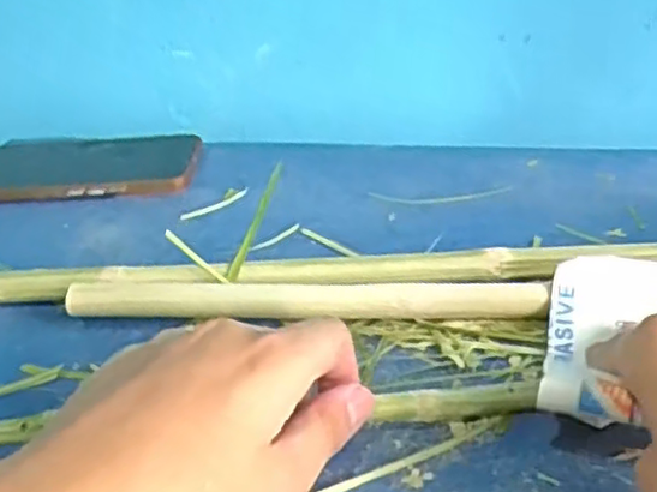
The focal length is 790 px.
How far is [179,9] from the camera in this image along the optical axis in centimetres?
77.6

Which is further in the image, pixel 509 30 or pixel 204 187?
pixel 509 30

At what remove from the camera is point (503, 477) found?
1.030 ft

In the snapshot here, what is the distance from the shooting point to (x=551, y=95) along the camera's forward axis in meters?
0.751

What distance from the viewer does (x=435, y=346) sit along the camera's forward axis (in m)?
0.383

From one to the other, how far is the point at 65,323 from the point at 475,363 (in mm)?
215

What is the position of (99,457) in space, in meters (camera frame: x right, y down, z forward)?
(-0.071, 0.066, 0.248)

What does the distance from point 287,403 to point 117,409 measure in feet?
0.191

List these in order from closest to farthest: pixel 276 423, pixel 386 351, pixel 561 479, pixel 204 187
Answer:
pixel 276 423
pixel 561 479
pixel 386 351
pixel 204 187

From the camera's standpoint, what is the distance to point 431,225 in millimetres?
483

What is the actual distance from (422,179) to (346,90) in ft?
0.852

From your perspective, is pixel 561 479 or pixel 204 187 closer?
pixel 561 479

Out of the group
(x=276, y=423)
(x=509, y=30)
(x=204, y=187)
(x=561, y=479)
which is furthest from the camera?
(x=509, y=30)

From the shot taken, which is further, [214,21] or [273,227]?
[214,21]

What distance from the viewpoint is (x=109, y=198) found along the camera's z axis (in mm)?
536

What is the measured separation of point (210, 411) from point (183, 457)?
2.0 centimetres

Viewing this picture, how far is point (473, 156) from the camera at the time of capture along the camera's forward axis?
0.559 m

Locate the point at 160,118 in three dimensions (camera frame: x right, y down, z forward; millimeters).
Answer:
(-178, -135, 847)

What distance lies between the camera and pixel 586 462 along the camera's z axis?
0.317 meters

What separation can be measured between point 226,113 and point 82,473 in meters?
0.596

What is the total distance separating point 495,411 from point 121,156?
351mm

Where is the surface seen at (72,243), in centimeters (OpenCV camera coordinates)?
(-15.5, -0.2, 48.8)

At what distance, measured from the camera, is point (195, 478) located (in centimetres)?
25.1
